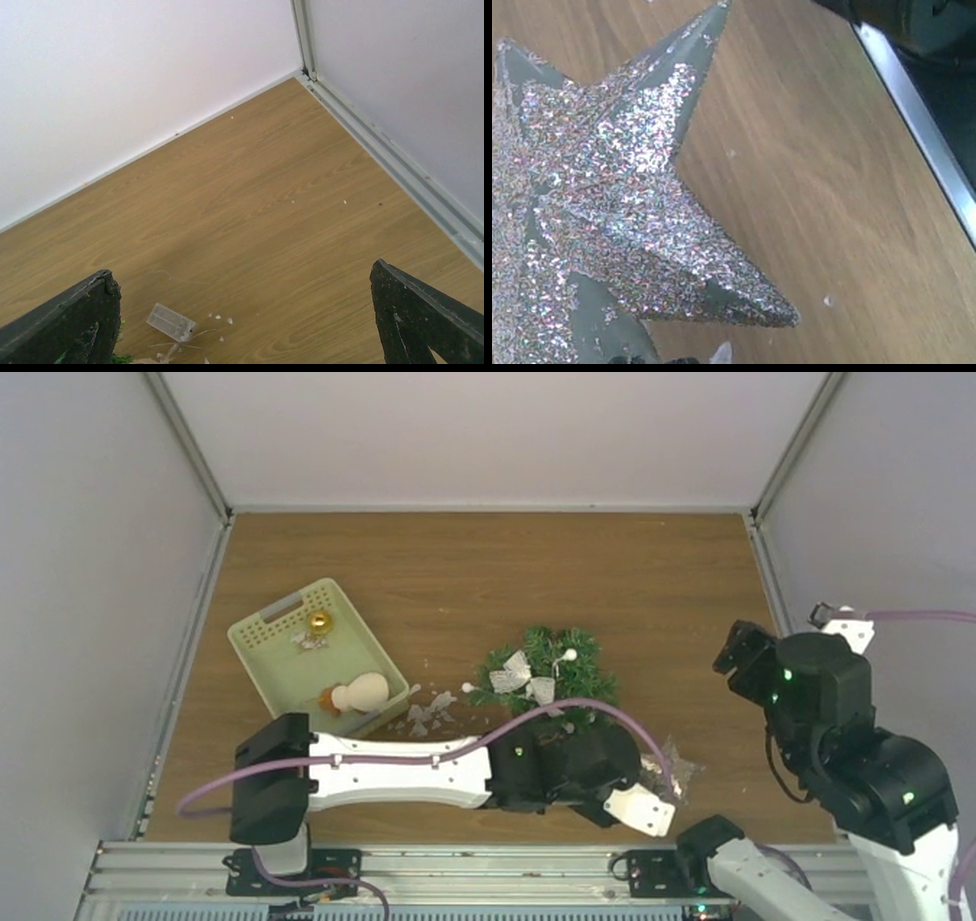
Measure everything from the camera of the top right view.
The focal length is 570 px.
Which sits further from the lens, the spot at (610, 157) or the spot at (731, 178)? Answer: the spot at (731, 178)
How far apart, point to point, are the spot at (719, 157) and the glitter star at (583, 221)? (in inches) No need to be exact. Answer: approx. 7 inches
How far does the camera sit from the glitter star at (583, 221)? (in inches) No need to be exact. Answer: approx. 4 inches
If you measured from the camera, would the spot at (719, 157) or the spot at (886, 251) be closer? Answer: the spot at (886, 251)
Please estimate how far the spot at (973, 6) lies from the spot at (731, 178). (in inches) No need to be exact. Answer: approx. 6 inches
